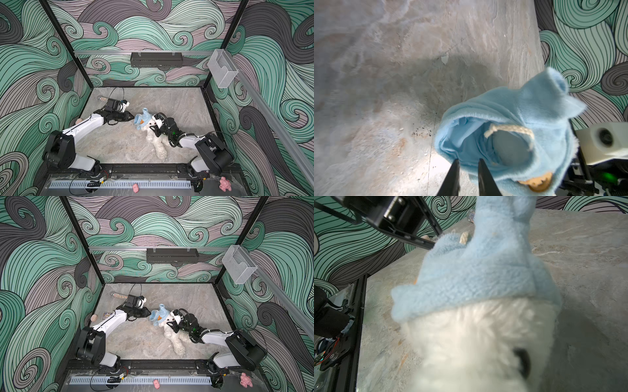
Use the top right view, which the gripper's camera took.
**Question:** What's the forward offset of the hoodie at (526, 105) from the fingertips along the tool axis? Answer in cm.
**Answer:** Roughly 2.7 cm ahead of the tips.

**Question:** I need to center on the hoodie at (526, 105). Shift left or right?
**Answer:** The answer is right.

